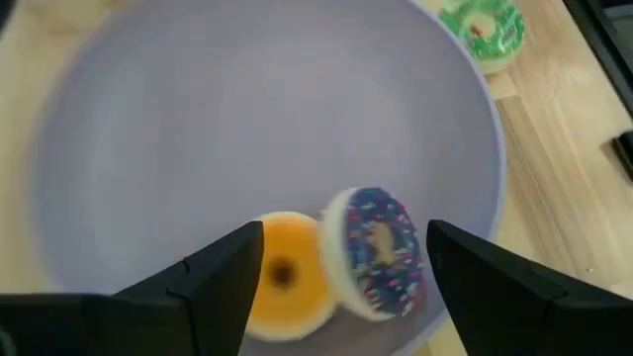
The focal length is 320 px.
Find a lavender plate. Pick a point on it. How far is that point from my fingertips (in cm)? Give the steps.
Where the fingertips would meet: at (348, 238), depth ~ 11.0 cm
Lavender plate: at (199, 119), depth ~ 16.1 cm
Forward = object depth - fingertip depth = 16.1 - 11.0 = 5.1 cm
Right of the fingertips ~ -7.0 cm
Down from the fingertips ~ -5.1 cm
Distance = sqrt(forward**2 + right**2 + down**2) = sqrt(5.1**2 + (-7.0)**2 + (-5.1)**2) = 10.1 cm
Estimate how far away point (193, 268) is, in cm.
7.1
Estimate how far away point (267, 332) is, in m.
0.115
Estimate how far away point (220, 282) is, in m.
0.071
